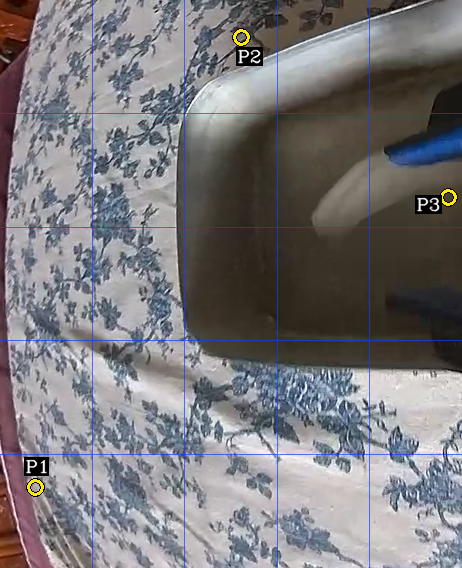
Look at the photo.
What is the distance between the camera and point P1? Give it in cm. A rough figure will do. 51cm
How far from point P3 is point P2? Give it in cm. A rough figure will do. 17cm
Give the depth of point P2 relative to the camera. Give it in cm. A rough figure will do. 24cm
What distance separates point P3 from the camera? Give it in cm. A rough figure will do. 16cm
